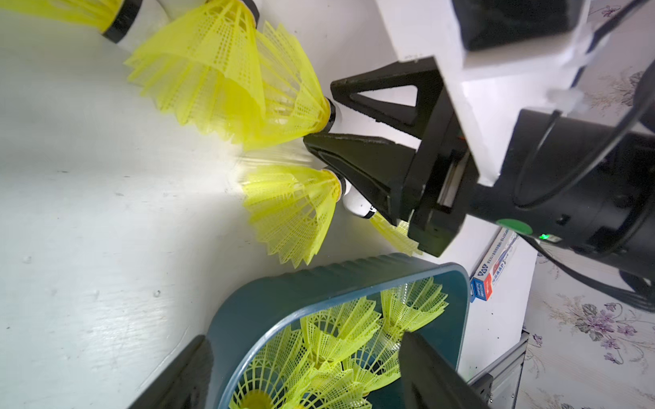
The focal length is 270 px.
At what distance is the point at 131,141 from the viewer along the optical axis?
0.432ft

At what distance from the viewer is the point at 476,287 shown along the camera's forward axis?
434 millimetres

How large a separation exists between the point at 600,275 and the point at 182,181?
9.07 inches

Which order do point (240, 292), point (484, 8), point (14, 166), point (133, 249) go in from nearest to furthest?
point (484, 8) < point (14, 166) < point (133, 249) < point (240, 292)

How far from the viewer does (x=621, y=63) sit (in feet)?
1.870

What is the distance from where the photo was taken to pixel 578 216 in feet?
0.413

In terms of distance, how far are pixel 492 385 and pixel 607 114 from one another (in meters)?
0.568

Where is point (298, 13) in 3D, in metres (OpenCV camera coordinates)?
(-0.020, -0.119, 0.174)

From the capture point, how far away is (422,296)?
26.3 cm

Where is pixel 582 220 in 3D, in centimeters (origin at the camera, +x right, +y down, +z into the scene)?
(11.1, 0.6, 12.6)

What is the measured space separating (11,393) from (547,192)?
265mm

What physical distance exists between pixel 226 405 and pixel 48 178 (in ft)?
0.419

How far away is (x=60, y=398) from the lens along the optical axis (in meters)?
0.136

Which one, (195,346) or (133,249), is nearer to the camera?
(195,346)

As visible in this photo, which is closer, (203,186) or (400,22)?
(400,22)

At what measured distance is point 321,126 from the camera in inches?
6.28

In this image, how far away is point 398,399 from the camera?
292mm
